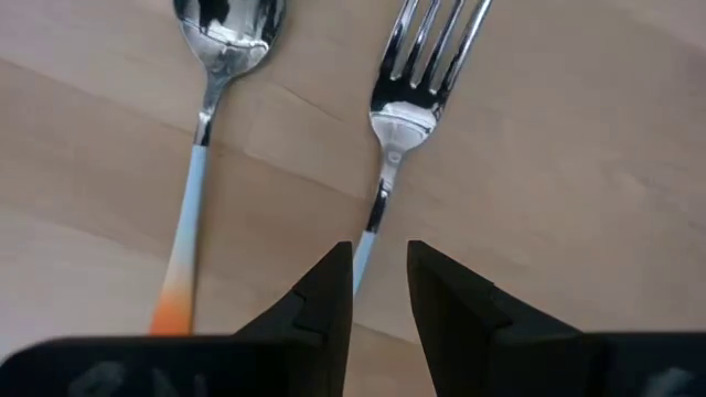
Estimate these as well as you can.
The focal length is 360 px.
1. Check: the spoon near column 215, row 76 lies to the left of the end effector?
Yes
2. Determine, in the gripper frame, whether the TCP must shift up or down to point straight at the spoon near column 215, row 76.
The gripper should go up.
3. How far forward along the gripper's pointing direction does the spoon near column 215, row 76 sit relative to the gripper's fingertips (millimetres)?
Around 35 millimetres forward.
